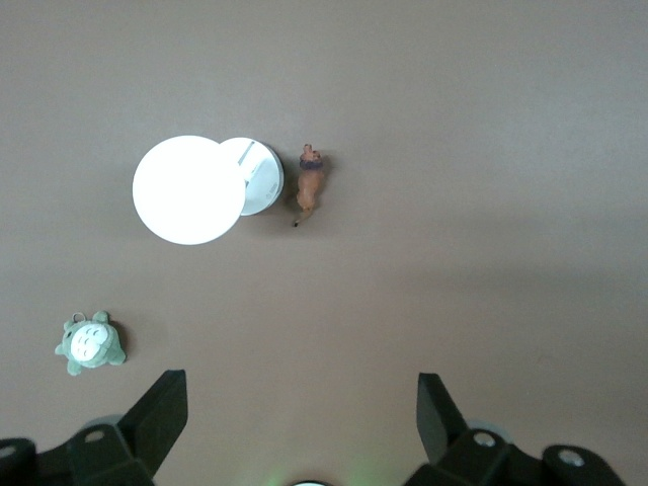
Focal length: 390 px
Am I, at my fingertips, closer than 60 cm to the white round disc at (187, 187)? Yes.
